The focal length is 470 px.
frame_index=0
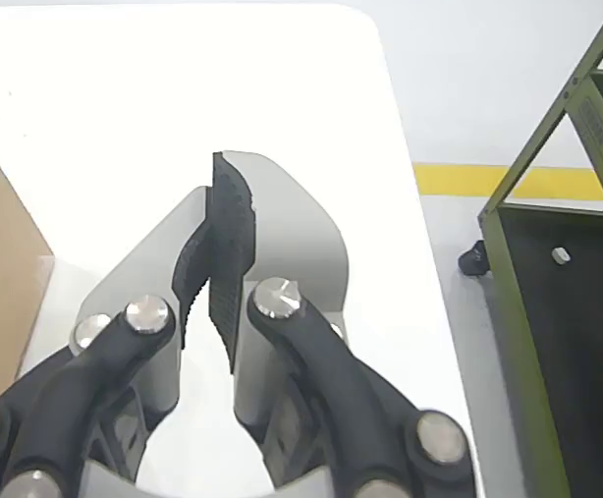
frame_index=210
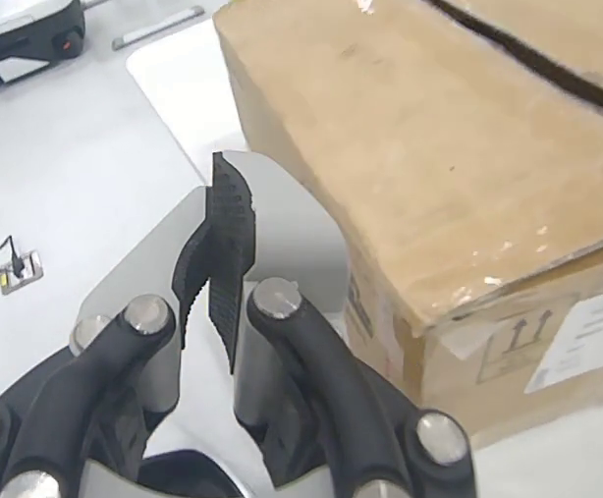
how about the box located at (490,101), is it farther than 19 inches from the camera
no

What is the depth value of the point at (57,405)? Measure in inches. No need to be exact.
about 3 inches

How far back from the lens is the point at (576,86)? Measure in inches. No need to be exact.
about 9 inches

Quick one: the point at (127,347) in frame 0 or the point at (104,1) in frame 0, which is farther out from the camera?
the point at (104,1) in frame 0

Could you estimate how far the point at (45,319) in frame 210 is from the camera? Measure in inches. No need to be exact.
about 43 inches

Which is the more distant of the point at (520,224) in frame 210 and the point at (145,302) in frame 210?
the point at (520,224) in frame 210

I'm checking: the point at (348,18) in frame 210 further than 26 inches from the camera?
no

